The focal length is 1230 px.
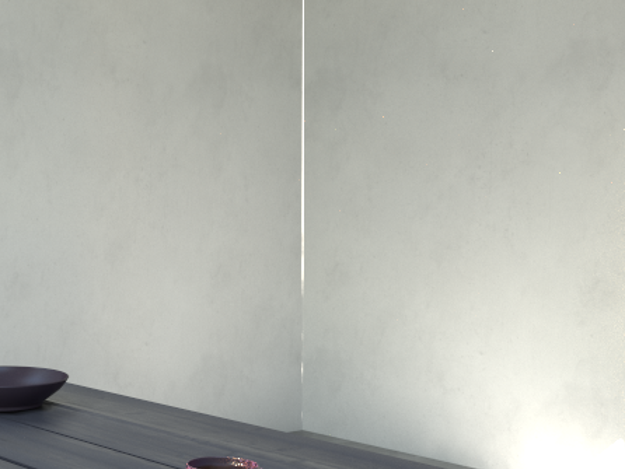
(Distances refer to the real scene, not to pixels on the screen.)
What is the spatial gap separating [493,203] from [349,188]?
2.53ft

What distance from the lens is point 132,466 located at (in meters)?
1.56

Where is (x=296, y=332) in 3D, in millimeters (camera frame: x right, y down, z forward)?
(-85, 466, 5919)

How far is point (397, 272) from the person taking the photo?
5.54 m

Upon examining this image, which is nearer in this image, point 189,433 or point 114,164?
point 189,433

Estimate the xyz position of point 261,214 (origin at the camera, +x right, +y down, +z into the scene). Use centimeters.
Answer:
(-24, -9, 574)

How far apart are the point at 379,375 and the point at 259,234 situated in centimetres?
83

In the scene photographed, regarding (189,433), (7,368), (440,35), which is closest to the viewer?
(189,433)

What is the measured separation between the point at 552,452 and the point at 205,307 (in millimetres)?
1554

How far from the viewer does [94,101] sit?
5.04m

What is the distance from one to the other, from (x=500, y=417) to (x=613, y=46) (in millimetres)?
1508

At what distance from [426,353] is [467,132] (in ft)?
3.13

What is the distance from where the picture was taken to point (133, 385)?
523cm

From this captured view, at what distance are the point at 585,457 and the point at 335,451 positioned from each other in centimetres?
341

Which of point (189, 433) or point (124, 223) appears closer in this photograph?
point (189, 433)

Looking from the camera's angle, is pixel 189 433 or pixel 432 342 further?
pixel 432 342

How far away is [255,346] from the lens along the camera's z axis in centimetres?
573

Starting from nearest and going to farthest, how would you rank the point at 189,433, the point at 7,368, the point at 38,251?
the point at 189,433
the point at 7,368
the point at 38,251

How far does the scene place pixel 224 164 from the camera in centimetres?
557

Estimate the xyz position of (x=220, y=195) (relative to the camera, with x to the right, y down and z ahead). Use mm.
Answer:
(-410, -177, 5556)

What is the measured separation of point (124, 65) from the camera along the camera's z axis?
5150 millimetres

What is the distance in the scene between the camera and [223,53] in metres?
5.55

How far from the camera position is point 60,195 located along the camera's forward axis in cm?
493
